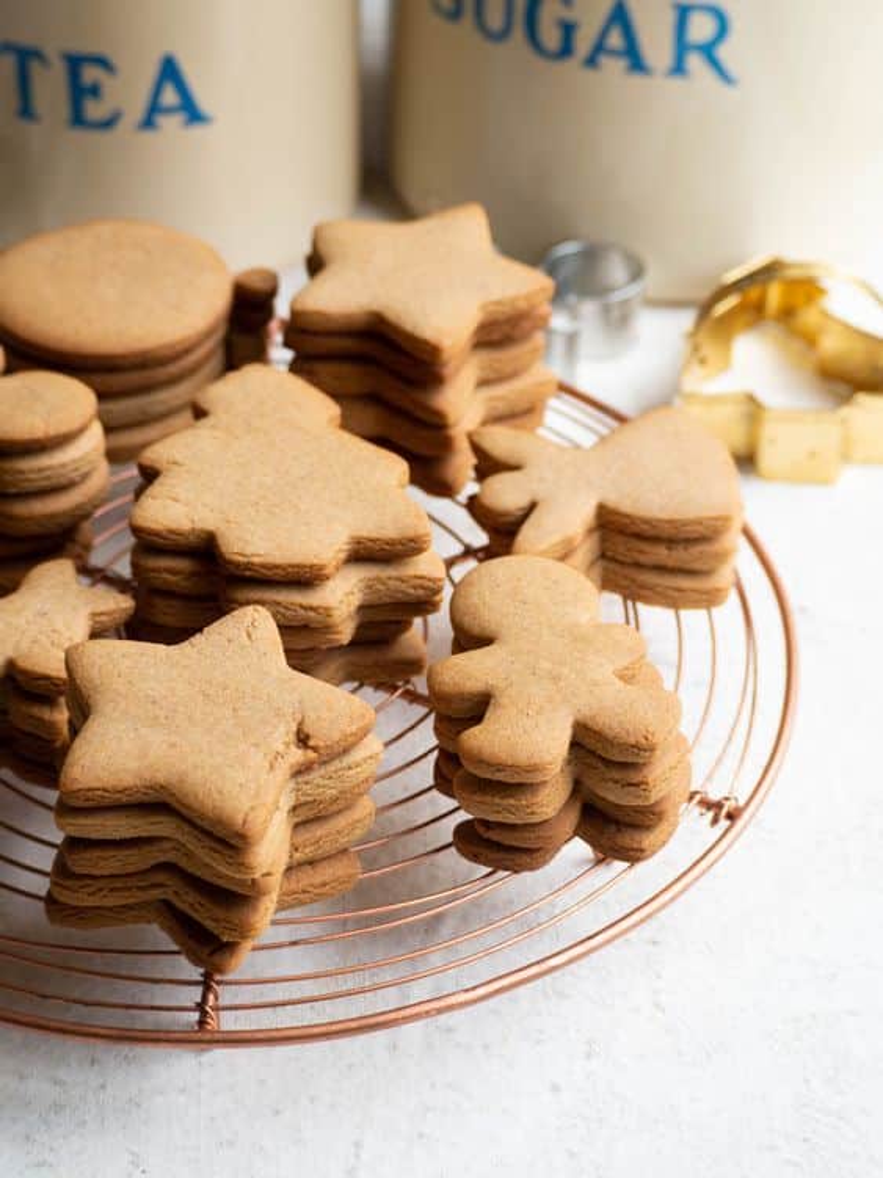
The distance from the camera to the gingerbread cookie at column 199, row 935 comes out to 599 millimeters.
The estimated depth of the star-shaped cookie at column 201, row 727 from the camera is 589 millimeters.
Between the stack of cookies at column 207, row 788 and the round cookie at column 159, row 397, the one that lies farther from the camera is the round cookie.
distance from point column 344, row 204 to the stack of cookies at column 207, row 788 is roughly 330 millimeters
